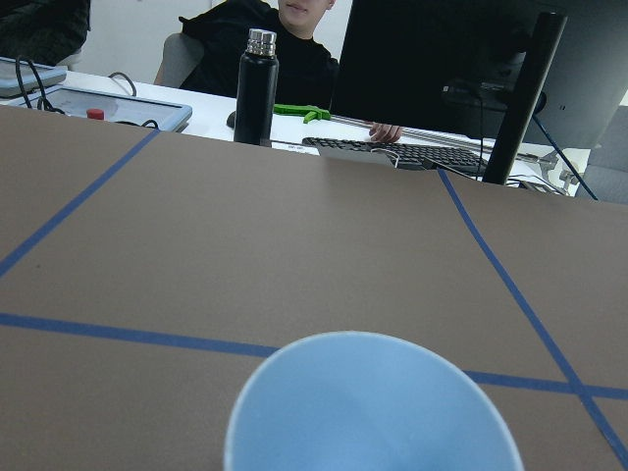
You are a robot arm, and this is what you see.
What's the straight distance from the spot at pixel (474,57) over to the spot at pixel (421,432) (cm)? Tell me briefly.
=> 63.9 centimeters or so.
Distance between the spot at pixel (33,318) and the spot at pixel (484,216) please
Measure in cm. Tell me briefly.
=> Around 41.8 centimeters.
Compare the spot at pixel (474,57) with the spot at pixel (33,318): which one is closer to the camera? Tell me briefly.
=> The spot at pixel (33,318) is nearer.
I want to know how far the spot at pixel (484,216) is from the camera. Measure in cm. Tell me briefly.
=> Depth: 48.6 centimeters.
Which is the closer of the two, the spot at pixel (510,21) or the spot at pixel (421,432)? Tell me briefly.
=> It's the spot at pixel (421,432).
